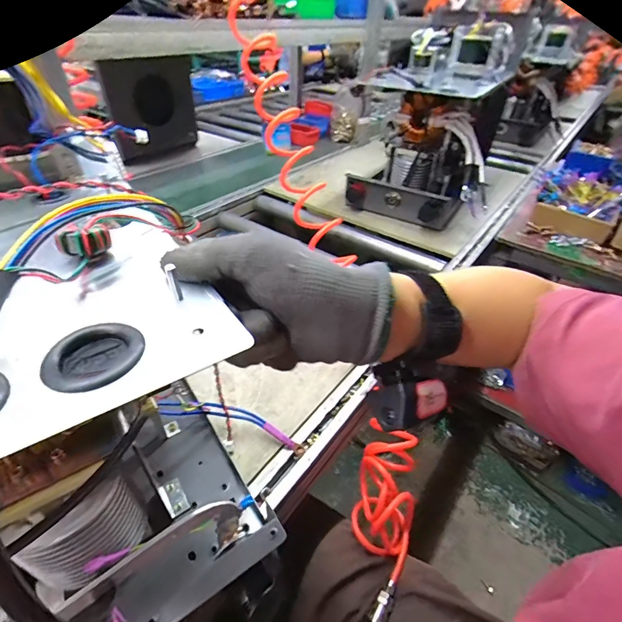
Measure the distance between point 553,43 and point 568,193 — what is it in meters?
0.845

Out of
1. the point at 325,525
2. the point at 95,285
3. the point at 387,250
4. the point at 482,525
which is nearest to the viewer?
the point at 95,285

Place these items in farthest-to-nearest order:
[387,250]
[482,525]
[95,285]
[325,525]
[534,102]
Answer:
[534,102] → [482,525] → [387,250] → [325,525] → [95,285]

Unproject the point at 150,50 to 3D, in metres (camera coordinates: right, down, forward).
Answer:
(-0.314, -0.511, 0.710)

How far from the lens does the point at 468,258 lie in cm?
81.7

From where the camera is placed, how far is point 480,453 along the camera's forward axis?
47.34 inches

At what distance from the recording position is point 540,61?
1393 millimetres

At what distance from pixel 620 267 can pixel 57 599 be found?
0.995 m

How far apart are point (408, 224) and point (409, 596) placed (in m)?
0.731

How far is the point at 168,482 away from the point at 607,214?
41.18 inches

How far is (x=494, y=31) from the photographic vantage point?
82.3 centimetres

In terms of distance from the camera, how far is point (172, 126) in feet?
4.066

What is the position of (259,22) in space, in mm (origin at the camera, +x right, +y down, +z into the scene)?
(-123, -685, 859)

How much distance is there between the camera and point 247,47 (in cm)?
56.6

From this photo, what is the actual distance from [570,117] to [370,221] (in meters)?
1.481

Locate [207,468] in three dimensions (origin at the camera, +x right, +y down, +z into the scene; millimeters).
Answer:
(-120, 183, 419)

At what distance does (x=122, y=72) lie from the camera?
1.023 metres

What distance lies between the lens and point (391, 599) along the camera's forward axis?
44.2 centimetres

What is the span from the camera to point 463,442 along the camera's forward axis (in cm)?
126.3

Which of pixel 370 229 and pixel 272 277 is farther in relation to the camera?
pixel 370 229

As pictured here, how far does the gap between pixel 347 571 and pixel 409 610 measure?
81 millimetres

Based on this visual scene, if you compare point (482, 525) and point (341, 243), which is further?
point (482, 525)

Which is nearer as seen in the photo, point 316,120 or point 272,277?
point 272,277
